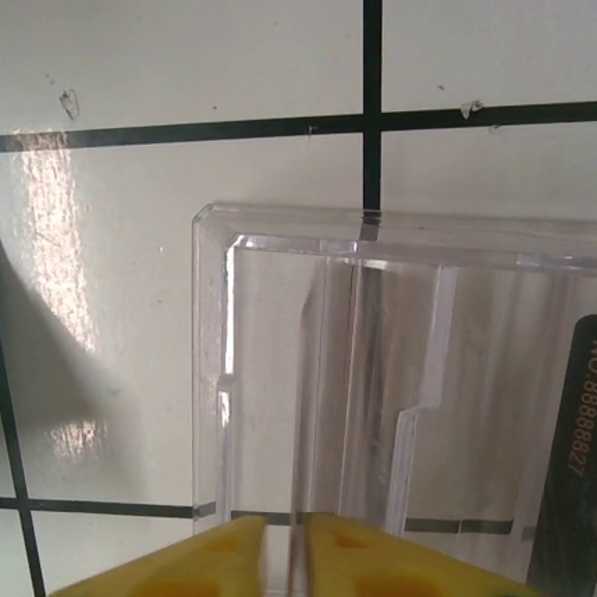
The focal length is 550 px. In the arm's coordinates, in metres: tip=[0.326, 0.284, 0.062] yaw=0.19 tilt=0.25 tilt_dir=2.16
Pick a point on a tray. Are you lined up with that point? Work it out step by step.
Tray: at (212, 362)
Going straight down, the gripper lands at: (302, 430)
Gap right in the image: about -0.022 m
Gap up in the image: about 0.017 m
Image right, in the arm's axes = (cos(yaw), sin(yaw)) = (cos(0.19), sin(0.19)) = (0.982, 0.189)
Image up, in the arm's axes = (-sin(yaw), cos(yaw)) = (-0.189, 0.982)
Move = gap right * image right + gap up * image up = -0.022 * (0.982, 0.189) + 0.017 * (-0.189, 0.982) = (-0.025, 0.013) m
Goal = tip + move = (0.326, 0.284) + (-0.025, 0.013) = (0.301, 0.297) m
Length of the move = sqrt((-0.025)^2 + 0.013^2) = 0.028 m
Lined up (within 0.02 m)? 0.028 >= 0.02, so no
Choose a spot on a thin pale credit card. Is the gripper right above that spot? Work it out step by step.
Thin pale credit card: at (294, 475)
Going straight down, the gripper lands at: (302, 430)
Gap right in the image: about -0.001 m
Gap up in the image: about -0.013 m
Image right, in the arm's axes = (cos(yaw), sin(yaw)) = (cos(0.19), sin(0.19)) = (0.982, 0.189)
Image up, in the arm's axes = (-sin(yaw), cos(yaw)) = (-0.189, 0.982)
Move = gap right * image right + gap up * image up = -0.001 * (0.982, 0.189) + (-0.013) * (-0.189, 0.982) = (0.001, -0.013) m
Goal = tip + move = (0.326, 0.284) + (0.001, -0.013) = (0.327, 0.271) m
Length of the move = sqrt(0.001^2 + (-0.013)^2) = 0.013 m
Lined up (within 0.02 m)? 0.013 < 0.02, so yes
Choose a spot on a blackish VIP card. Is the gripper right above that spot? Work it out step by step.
Blackish VIP card: at (590, 487)
Going straight down, the gripper lands at: (302, 430)
Gap right in the image: about 0.051 m
Gap up in the image: about 0.010 m (as if seen from straight overhead; perspective puts the point's pixel below the landing spot)
Image right, in the arm's axes = (cos(yaw), sin(yaw)) = (cos(0.19), sin(0.19)) = (0.982, 0.189)
Image up, in the arm's axes = (-sin(yaw), cos(yaw)) = (-0.189, 0.982)
Move = gap right * image right + gap up * image up = 0.051 * (0.982, 0.189) + 0.010 * (-0.189, 0.982) = (0.048, 0.019) m
Goal = tip + move = (0.326, 0.284) + (0.048, 0.019) = (0.374, 0.303) m
Length of the move = sqrt(0.048^2 + 0.019^2) = 0.052 m
Lined up (within 0.02 m)? 0.052 >= 0.02, so no
